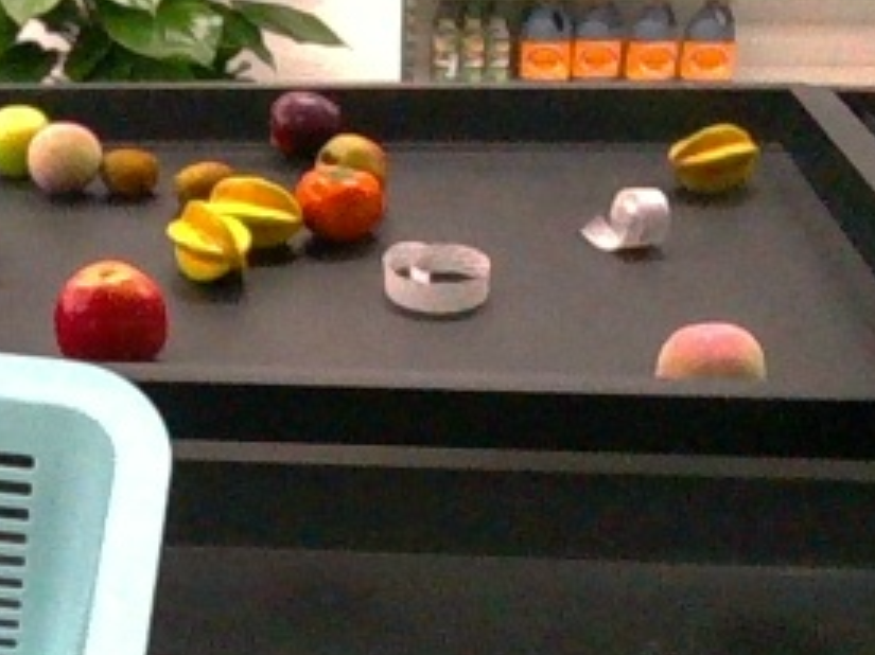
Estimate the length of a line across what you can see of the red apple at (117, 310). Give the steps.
Actual span ≈ 9.0 cm
Endpoints: (55, 310), (167, 310)
Span in pixels = 167 - 55 = 112 px
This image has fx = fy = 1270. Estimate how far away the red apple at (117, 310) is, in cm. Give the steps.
Depth = focal length · actual span / span in pixels = 1270 · 9.0 / 112 = 102.1 cm
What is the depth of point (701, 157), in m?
1.344
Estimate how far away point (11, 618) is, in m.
0.474
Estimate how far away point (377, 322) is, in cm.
111.7
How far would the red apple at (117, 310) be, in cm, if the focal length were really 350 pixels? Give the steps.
Depth = focal length · actual span / span in pixels = 350 · 9.0 / 112 = 28.1 cm
